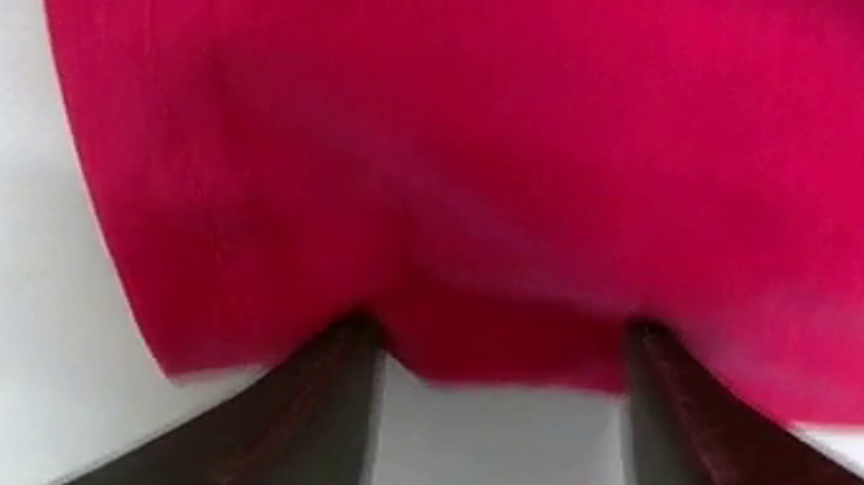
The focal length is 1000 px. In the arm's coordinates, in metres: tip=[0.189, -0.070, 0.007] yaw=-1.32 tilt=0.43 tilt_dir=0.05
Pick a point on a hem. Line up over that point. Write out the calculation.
Hem: at (499, 333)
Going straight down, the gripper lands at: (496, 337)
Gap right in the image ≈ 0.000 m
Gap up in the image ≈ 0.001 m
Image right, in the arm's axes = (cos(yaw), sin(yaw)) = (cos(-1.32), sin(-1.32)) = (0.248, -0.969)
Image up, in the arm's axes = (-sin(yaw), cos(yaw)) = (0.969, 0.248)
Move = gap right × image right + gap up × image up = 0.000 × (0.248, -0.969) + 0.001 × (0.969, 0.248) = (0.001, 0.000) m
Goal = tip + move = (0.189, -0.070) + (0.001, 0.000) = (0.190, -0.070) m
Distance to move = √(0.001² + 0.000²) = 0.001 m
Lined up already (within 0.02 m)? 0.001 < 0.02, so yes
